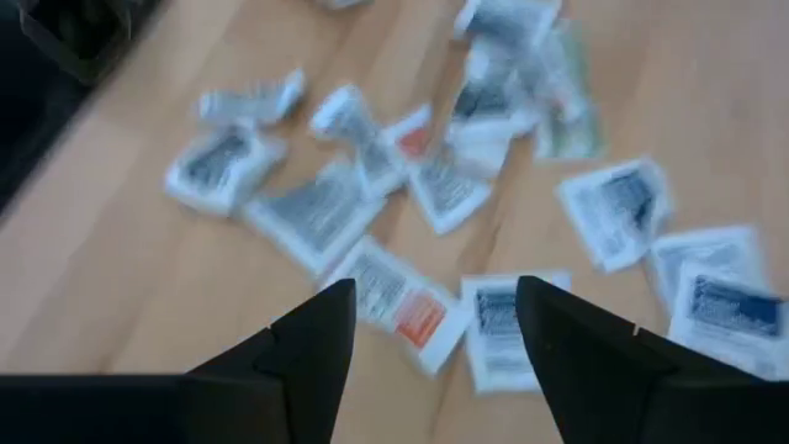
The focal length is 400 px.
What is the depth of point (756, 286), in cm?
17.7
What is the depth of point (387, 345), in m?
0.174
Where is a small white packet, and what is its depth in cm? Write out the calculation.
Location: (215, 174)
Opposite edges: (189, 205), (254, 130)
Span in the image = √((254 - 189)² + (205 - 130)²) = 99 px
Actual span ≈ 4.8 cm
Depth = focal length × actual span / span in the image = 400 × 4.8 / 99 = 19.4 cm
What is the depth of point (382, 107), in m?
0.213
